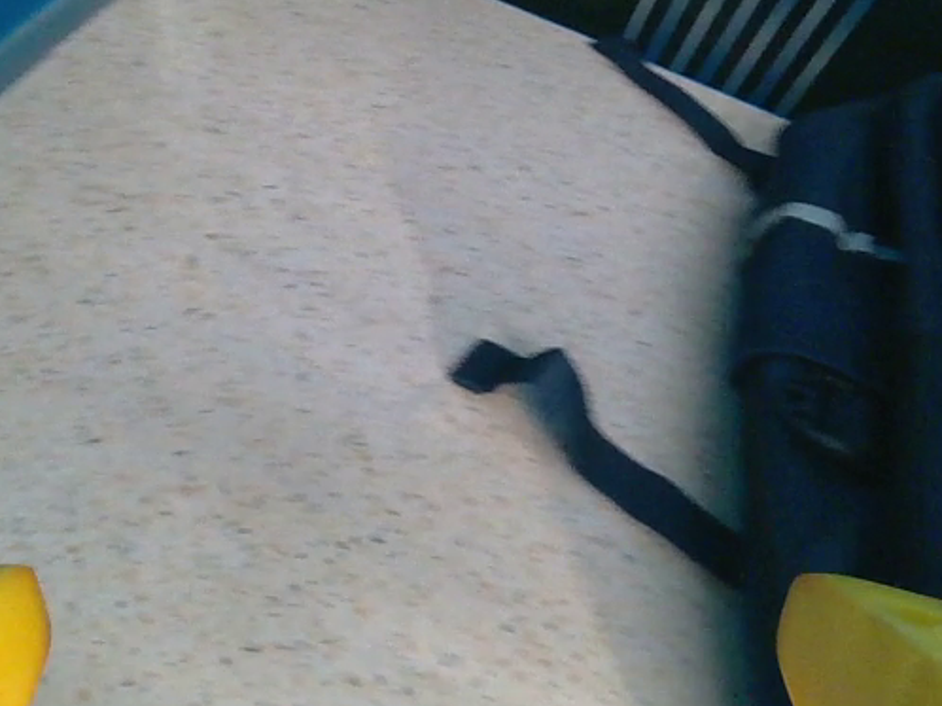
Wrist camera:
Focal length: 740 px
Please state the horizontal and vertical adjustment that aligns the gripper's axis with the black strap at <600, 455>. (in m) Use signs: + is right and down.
[0.074, 0.098]
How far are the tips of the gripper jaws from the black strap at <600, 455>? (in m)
0.212
